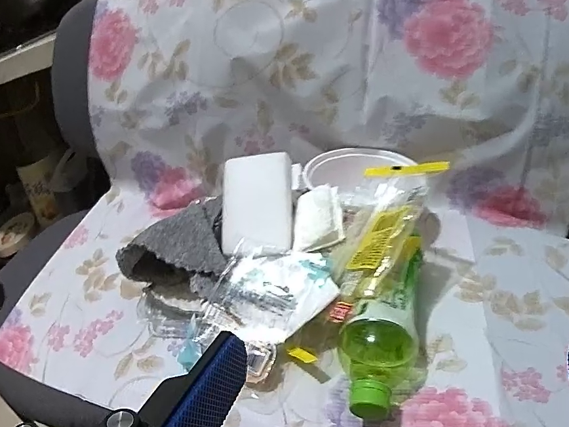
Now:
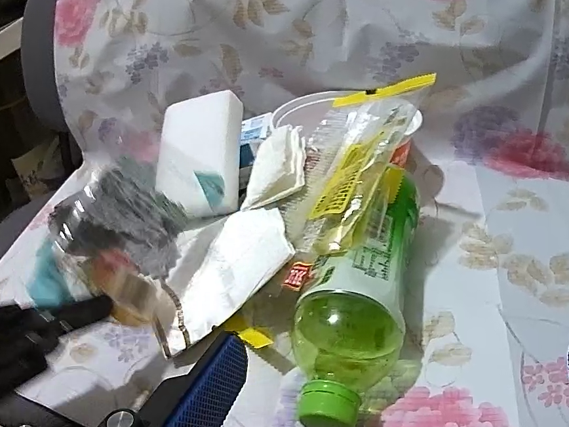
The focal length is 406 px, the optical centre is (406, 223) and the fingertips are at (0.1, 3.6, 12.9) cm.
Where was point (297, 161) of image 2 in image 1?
[338, 220]
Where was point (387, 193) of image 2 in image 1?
[407, 253]
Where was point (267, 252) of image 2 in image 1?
[320, 292]
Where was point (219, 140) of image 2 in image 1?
[276, 197]
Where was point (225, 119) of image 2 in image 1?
[281, 179]
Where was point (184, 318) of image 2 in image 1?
[248, 338]
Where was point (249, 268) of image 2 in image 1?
[304, 303]
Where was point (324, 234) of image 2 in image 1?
[361, 283]
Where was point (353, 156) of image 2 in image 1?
[382, 222]
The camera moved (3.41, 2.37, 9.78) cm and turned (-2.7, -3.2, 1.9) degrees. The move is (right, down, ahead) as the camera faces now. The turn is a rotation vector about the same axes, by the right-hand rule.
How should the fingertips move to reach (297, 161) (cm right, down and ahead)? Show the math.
Same point in image 1: (338, 220)
Lens distortion: small
With the camera's turn undone = (338, 220) rotated by (2.7, 3.2, -1.9) degrees = (361, 203)
Disparity in x = 361 − 297 = 64 px
Pixels from centre = 361 − 406 = -45 px
Depth = (focal length × move right − pixels from centre × move ahead) ÷ disparity = (406 × 3.41 − (-45) × 9.78) ÷ 64 = (1384.46 − (-440.1)) ÷ 64 = 1824.56 ÷ 64 = 28.5 cm
Right of the camera ≈ -7.9 cm
Down from the camera ≈ -4.5 cm
From the fingertips = (right, down, depth) − fingertips = (-7.9, -4.5, 28.5) − (0.1, 3.6, 12.9) = (-8.0, -8.1, 15.6) cm
If I closed now, would that point be between the fingertips? no
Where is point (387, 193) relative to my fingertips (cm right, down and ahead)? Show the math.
Same point in image 1: (407, 253)
Lens distortion: small
With the camera's turn undone = (407, 253) rotated by (2.7, 3.2, -1.9) degrees = (430, 233)
Disparity in x = 430 − 387 = 43 px
Pixels from centre = 430 − 406 = 24 px
Depth = (focal length × move right − pixels from centre × move ahead) ÷ disparity = (406 × 3.41 − 24 × 9.78) ÷ 43 = (1384.46 − 234.72) ÷ 43 = 1149.74 ÷ 43 = 26.7 cm
Right of the camera = (x − centre x) × depth ÷ focal length = (387 − 406) × 26.7 ÷ 406 = -1.2 cm
Down from the camera = (y − centre y) × depth ÷ focal length = (193 − 223) × 26.7 ÷ 406 = -2.0 cm
From the fingertips = (right, down, depth) − fingertips = (-1.2, -2.0, 26.7) − (0.1, 3.6, 12.9) = (-1.3, -5.6, 13.8) cm
If I closed now, would that point be between the fingertips? no
